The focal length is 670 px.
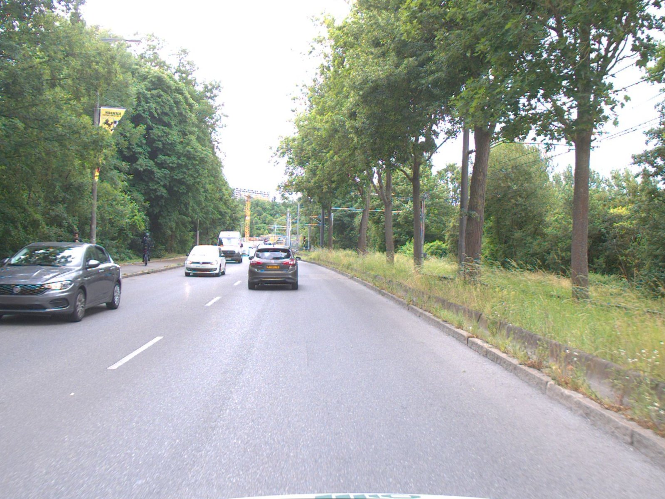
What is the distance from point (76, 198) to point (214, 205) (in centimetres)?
3884

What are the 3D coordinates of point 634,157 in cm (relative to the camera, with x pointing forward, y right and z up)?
(3540, 1595, 463)

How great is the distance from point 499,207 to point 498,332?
160 ft

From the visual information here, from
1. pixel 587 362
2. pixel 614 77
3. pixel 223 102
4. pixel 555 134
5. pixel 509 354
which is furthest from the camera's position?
pixel 223 102

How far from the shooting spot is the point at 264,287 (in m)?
24.2

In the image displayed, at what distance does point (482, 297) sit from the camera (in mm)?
12950

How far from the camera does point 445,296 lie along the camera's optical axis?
51.6 ft

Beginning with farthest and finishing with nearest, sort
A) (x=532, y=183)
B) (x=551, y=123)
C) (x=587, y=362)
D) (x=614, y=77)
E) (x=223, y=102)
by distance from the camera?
1. (x=223, y=102)
2. (x=532, y=183)
3. (x=551, y=123)
4. (x=614, y=77)
5. (x=587, y=362)

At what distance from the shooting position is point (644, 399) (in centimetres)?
563

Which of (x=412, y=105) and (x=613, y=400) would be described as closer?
(x=613, y=400)

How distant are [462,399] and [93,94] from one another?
58.8 feet

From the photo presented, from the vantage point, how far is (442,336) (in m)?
11.6

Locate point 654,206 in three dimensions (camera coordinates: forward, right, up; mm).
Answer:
(35231, 16936, 2183)

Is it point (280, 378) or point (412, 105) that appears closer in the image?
point (280, 378)

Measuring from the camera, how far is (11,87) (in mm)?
21405

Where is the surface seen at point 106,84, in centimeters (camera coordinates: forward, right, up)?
(2308, -778, 542)

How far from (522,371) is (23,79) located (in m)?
17.0

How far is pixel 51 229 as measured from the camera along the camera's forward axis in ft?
97.0

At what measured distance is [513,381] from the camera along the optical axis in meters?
7.75

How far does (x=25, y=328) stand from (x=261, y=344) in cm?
443

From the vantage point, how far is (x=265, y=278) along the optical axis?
22.6 m

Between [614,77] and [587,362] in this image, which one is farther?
[614,77]

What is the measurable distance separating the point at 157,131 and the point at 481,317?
40.7 metres
